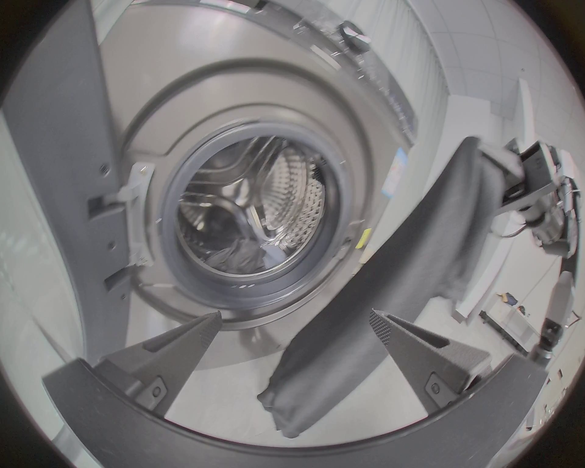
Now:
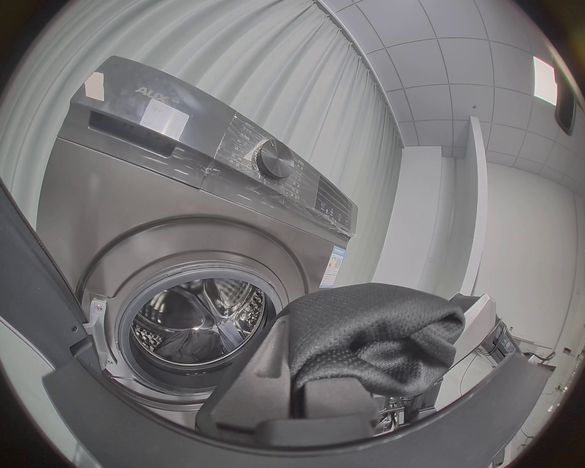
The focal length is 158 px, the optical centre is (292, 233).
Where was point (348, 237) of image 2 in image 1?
[411, 143]
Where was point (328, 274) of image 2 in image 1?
[390, 180]
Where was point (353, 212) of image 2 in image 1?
[415, 121]
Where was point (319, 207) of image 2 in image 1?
[390, 96]
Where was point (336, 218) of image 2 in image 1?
[403, 115]
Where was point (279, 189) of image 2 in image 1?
[358, 62]
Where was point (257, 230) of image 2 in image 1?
[336, 97]
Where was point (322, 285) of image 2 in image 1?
[383, 190]
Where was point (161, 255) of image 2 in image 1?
[234, 102]
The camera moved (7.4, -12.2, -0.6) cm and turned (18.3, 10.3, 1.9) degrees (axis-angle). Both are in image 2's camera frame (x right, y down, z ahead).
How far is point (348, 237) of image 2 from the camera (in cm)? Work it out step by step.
In image 1: (411, 143)
Lens distortion: too large to triangulate
Estimated depth ≈ 40.6 cm
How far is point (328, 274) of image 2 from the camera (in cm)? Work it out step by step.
In image 1: (390, 180)
Lens distortion: too large to triangulate
Estimated depth ≈ 38.7 cm
